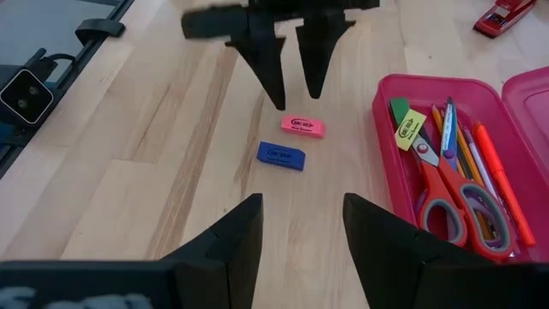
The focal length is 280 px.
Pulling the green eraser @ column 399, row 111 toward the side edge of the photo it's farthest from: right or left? left
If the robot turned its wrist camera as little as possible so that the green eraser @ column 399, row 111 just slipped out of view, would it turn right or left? left
